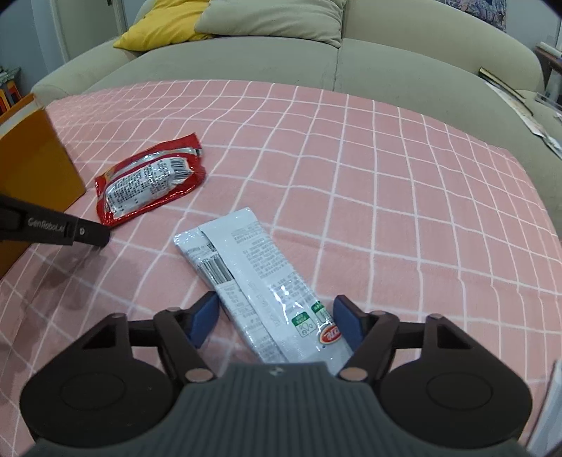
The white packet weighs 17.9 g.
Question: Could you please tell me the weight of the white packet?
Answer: 17.9 g

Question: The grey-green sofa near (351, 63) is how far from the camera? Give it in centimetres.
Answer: Close to 48.4 cm.

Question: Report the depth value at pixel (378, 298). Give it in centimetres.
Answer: I'd say 16.5 cm.

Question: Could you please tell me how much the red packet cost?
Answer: Sorry, the photo can't show that.

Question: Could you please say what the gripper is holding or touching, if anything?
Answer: Its fingers are on either side of the near end of a white packet, though whether they are gripping it isn't clear.

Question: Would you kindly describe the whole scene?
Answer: A red packet and a white packet lie on a pink surface with a white grid pattern, with a black gripper in the foreground. Behind the surface is a grey-green sofa with a yellow cushion and a greyish one. Part of a yellow-brown box-like object and a black device marked "realsense" can be seen at the left.

